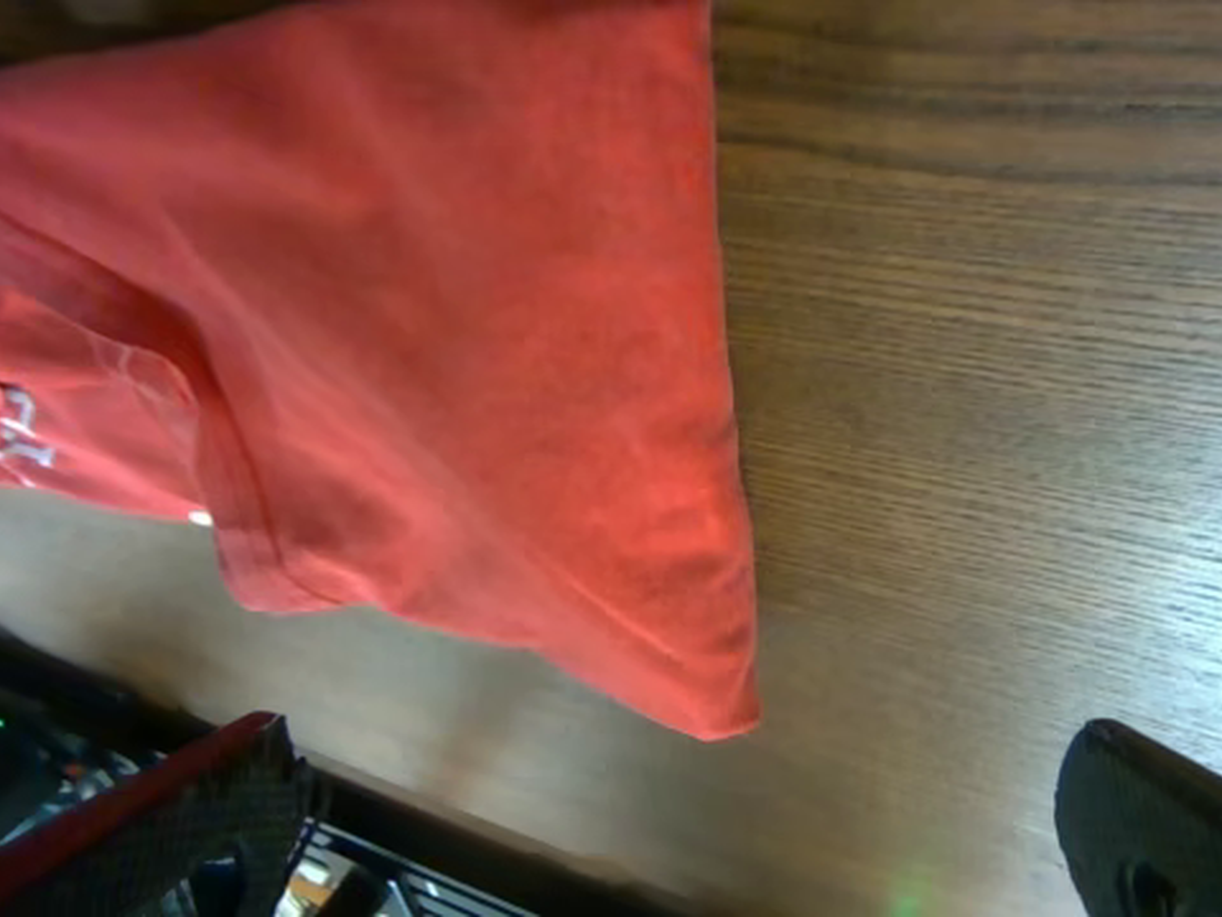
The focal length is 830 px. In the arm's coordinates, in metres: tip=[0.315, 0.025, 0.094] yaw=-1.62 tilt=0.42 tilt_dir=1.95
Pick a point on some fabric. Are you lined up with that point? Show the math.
Fabric: pixel (423, 329)
Going straight down, the gripper lands at: (868, 363)
Offset right in the picture: about -0.102 m
Offset up in the picture: about -0.003 m
Picture right, in the arm's axes = (cos(yaw), sin(yaw)) = (cos(-1.62), sin(-1.62)) = (-0.049, -0.999)
Picture up, in the arm's axes = (-sin(yaw), cos(yaw)) = (0.999, -0.049)
Move = offset right * picture right + offset up * picture up = -0.102 * (-0.049, -0.999) + (-0.003) * (0.999, -0.049) = (0.002, 0.102) m
New position = tip + move = (0.315, 0.025) + (0.002, 0.102) = (0.317, 0.127) m
Length of the move = sqrt(0.002^2 + 0.102^2) = 0.102 m
Lined up (within 0.02 m)? 0.102 >= 0.02, so no
